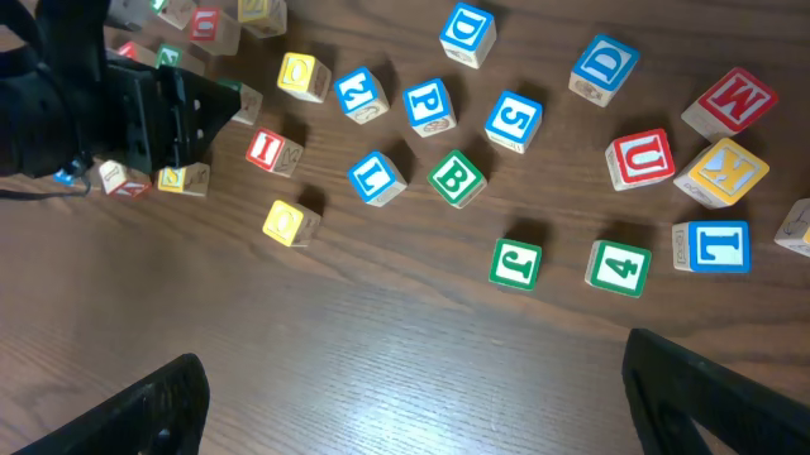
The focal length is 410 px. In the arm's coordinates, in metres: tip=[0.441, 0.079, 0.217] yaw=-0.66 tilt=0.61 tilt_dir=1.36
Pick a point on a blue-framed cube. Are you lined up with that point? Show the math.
Blue-framed cube: at (713, 247)
Spot straight below the gripper: (489, 304)
Error right in the image ≈ 0.134 m
Error up in the image ≈ 0.039 m
Image right, in the arm's axes = (cos(yaw), sin(yaw)) = (cos(-0.66), sin(-0.66)) = (0.790, -0.613)
Image up, in the arm's axes = (-sin(yaw), cos(yaw)) = (0.613, 0.790)
Move = error right × image right + error up × image up = 0.134 × (0.790, -0.613) + 0.039 × (0.613, 0.790) = (0.130, -0.051) m
Target = tip + move = (0.441, 0.079) + (0.130, -0.051) = (0.571, 0.028) m
Length of the move = √(0.130² + (-0.051)²) = 0.140 m
Lined up (within 0.02 m)? 0.140 ≥ 0.02, so no
